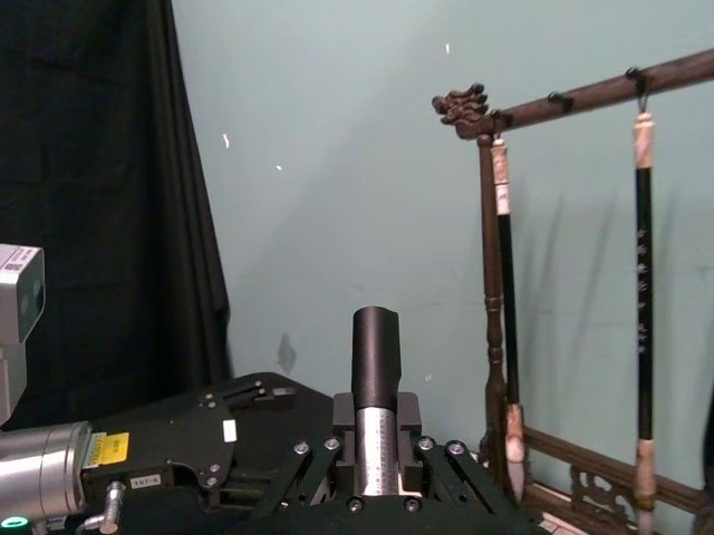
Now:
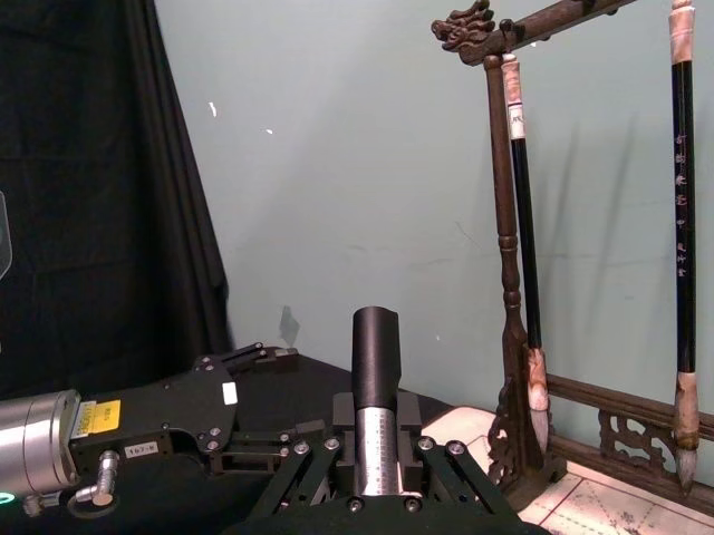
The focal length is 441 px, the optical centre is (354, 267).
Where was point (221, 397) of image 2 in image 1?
[221, 434]
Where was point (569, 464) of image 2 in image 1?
[544, 513]
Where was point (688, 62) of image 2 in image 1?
[649, 169]
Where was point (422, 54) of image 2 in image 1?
[424, 113]
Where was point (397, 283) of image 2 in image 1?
hidden
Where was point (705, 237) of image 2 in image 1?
[674, 307]
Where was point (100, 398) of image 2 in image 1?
[110, 430]
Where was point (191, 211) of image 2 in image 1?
[198, 236]
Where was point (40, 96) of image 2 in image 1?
[63, 123]
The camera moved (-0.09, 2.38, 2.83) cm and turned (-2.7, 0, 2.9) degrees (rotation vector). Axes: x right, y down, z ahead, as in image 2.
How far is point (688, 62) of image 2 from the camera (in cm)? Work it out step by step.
In image 1: (649, 169)
Lens distortion: small
Without the rotation = (649, 169) rotated by (2.7, 0, -2.9) degrees = (647, 132)
Shift in y = 132 − 62 = 70 px
Pixels from centre = 132 − 267 = -135 px
Depth = (focal length × move down − pixels from centre × move ahead) ÷ shift = (441 × 2.38 − (-135) × 2.83) ÷ 70 = (1049.58 − (-382.05)) ÷ 70 = 1431.63 ÷ 70 = 20.5 cm
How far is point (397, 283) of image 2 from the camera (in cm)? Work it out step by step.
In image 1: hidden, so can't triangulate
Estimated depth ≈ 55.8 cm
